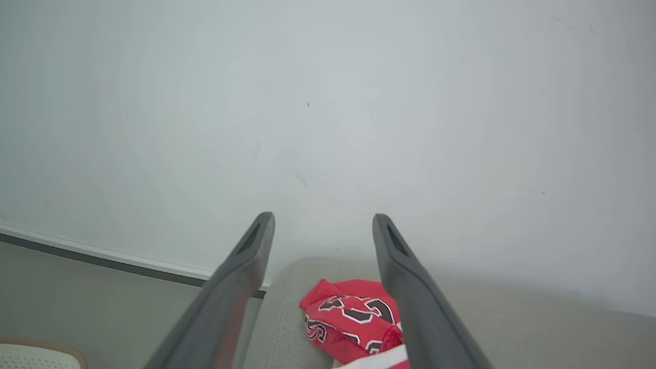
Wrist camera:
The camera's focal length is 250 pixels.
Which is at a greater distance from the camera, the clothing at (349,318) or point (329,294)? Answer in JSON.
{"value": "point (329,294)"}
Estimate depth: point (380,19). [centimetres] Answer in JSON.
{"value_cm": 39.2}
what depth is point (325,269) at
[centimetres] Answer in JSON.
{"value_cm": 48.4}
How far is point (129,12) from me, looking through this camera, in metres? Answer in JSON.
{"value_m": 0.397}
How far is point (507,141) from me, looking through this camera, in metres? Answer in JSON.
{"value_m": 0.484}
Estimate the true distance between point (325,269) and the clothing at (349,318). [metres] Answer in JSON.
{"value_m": 0.181}
